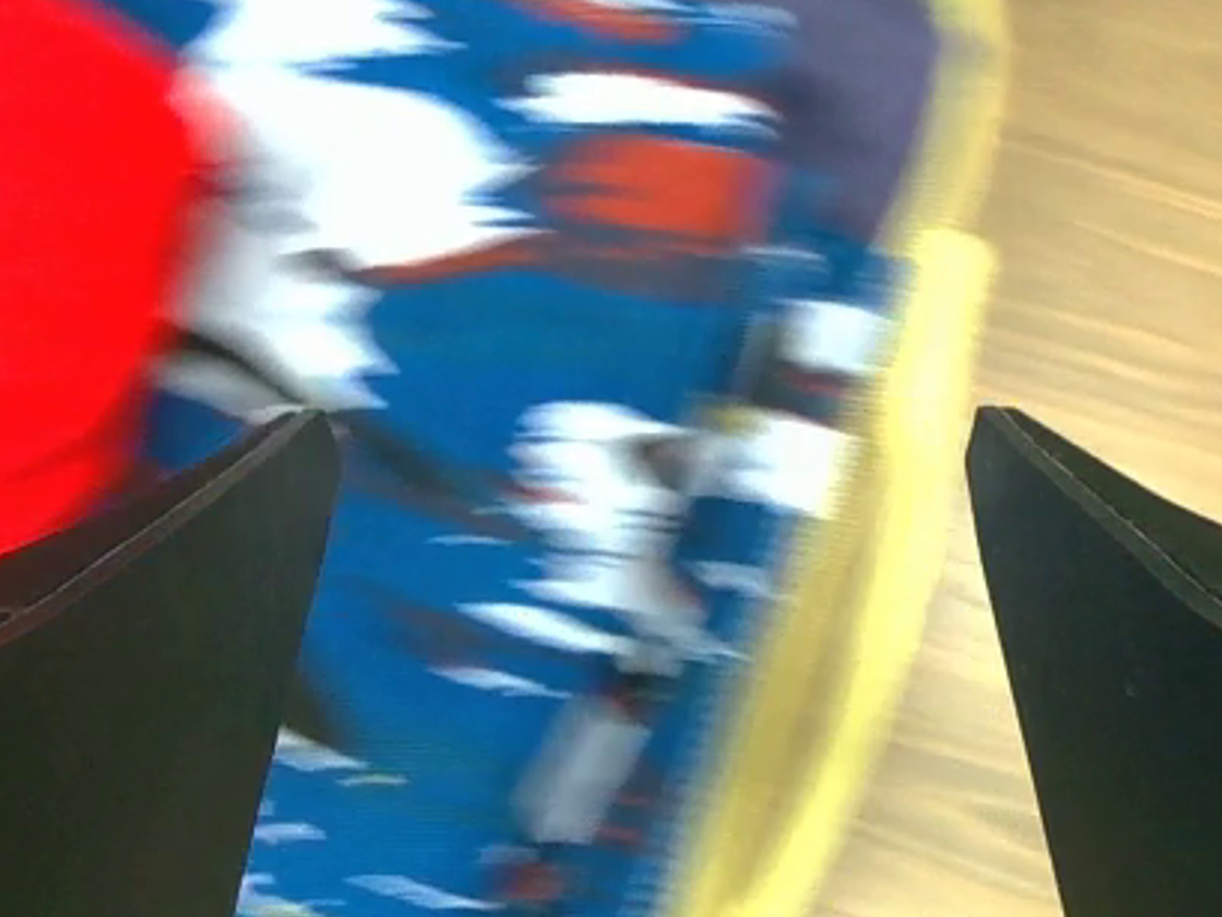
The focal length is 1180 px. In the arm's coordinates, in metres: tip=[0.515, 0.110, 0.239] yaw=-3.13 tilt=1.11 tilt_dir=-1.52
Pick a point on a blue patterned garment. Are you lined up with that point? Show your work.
Blue patterned garment: pixel (515, 240)
Going straight down, the gripper lands at: (691, 479)
Error right in the image ~ -0.030 m
Error up in the image ~ 0.043 m
Image right, in the arm's axes = (cos(yaw), sin(yaw)) = (cos(-3.13), sin(-3.13)) = (-1.000, -0.012)
Image up, in the arm's axes = (-sin(yaw), cos(yaw)) = (0.012, -1.000)
Move = error right * image right + error up * image up = -0.030 * (-1.000, -0.012) + 0.043 * (0.012, -1.000) = (0.031, -0.043) m
Target = tip + move = (0.515, 0.110) + (0.031, -0.043) = (0.546, 0.067) m
Distance to move = sqrt(0.031**2 + (-0.043)**2) = 0.053 m
Lined up (within 0.02 m)? 0.053 >= 0.02, so no
